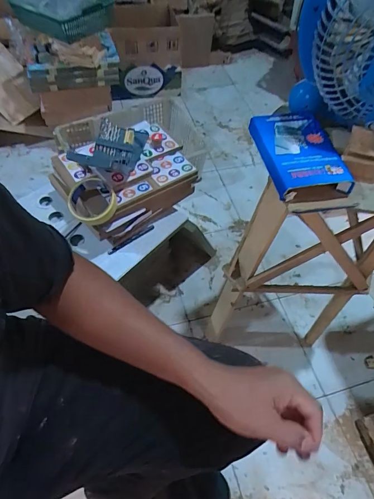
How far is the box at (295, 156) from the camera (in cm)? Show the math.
Opposite edges: (251, 119), (350, 192)
Actual size ≈ 17.1 cm
Size in the image = √((350 − 251)² + (192 − 119)²) = 123 px
Focal length ≈ 330 px
Distance = focal length × actual size / size in the image = 330 × 17.1 / 123 = 45.9 cm
